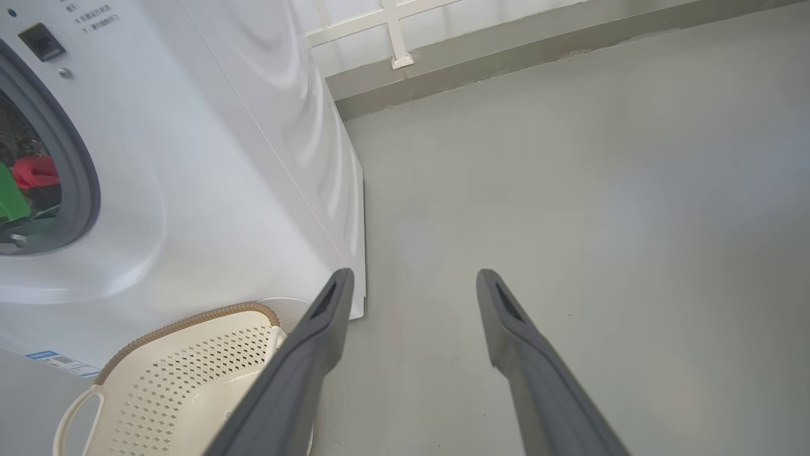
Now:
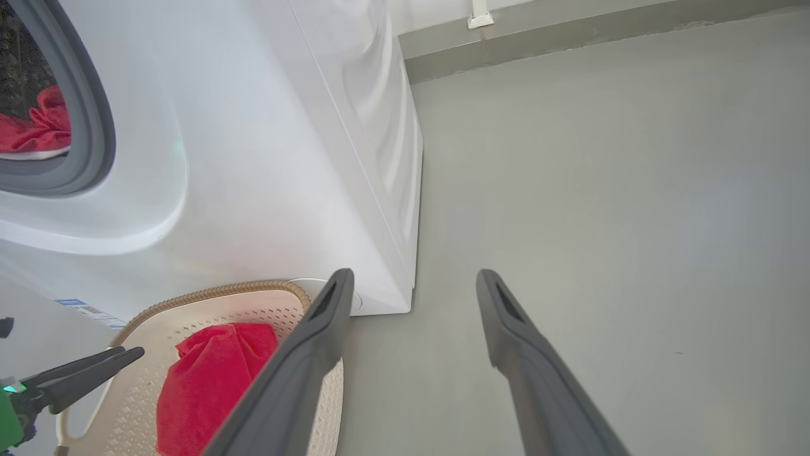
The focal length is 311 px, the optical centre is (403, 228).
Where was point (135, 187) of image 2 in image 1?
[116, 237]
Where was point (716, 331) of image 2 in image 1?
[593, 292]
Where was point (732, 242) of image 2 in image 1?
[602, 224]
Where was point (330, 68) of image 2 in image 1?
[272, 132]
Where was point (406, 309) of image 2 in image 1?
[360, 315]
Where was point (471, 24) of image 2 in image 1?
[394, 65]
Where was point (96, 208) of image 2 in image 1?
[77, 259]
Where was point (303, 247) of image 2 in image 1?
[265, 270]
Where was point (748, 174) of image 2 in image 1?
[613, 171]
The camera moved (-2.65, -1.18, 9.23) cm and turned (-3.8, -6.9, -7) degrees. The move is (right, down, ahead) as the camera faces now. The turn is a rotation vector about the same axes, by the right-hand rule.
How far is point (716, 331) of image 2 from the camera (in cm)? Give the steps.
Match in image 1: (593, 292)
Lens distortion: too large to triangulate
Depth by eye: about 32.4 cm
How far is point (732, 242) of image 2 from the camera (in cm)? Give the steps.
Match in image 1: (602, 224)
Lens distortion: too large to triangulate
Depth by eye: about 37.7 cm
